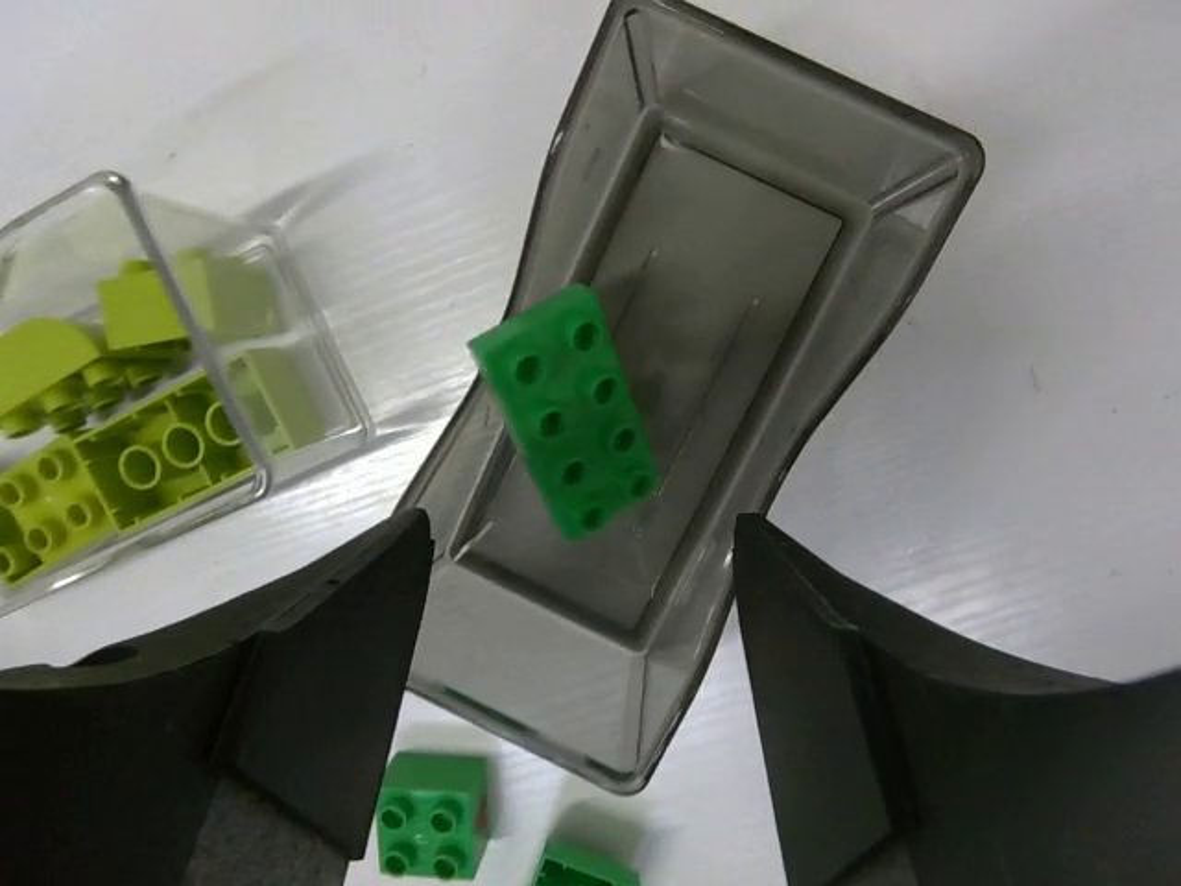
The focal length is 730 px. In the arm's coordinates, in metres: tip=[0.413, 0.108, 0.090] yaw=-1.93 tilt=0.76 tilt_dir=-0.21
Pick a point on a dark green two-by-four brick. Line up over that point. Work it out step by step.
Dark green two-by-four brick: at (563, 412)
Going straight down, the gripper lands at: (593, 510)
Error right in the picture ≈ -0.006 m
Error up in the picture ≈ 0.024 m
Picture right, in the arm's axes = (cos(yaw), sin(yaw)) = (cos(-1.93), sin(-1.93)) = (-0.352, -0.936)
Picture up, in the arm's axes = (-sin(yaw), cos(yaw)) = (0.936, -0.352)
Move = error right · picture right + error up · picture up = -0.006 · (-0.352, -0.936) + 0.024 · (0.936, -0.352) = (0.025, -0.003) m
New position = tip + move = (0.413, 0.108) + (0.025, -0.003) = (0.438, 0.105) m
Length of the move = √(0.025² + (-0.003)²) = 0.025 m
Lined up before the move (within 0.02 m)? 0.025 ≥ 0.02, so no
